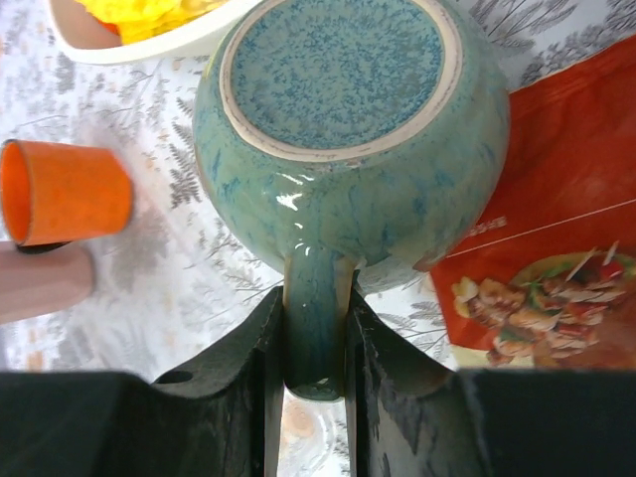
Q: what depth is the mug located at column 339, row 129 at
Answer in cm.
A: It's 11.9 cm away.
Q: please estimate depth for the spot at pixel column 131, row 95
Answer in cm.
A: Looks like 39.0 cm.
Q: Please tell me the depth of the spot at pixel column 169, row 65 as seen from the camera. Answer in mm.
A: Its depth is about 349 mm.
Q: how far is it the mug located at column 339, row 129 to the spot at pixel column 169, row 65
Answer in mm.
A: It comes to 285 mm.
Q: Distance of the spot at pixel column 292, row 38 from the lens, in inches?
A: 5.2 in from the camera.
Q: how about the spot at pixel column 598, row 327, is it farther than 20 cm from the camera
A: No
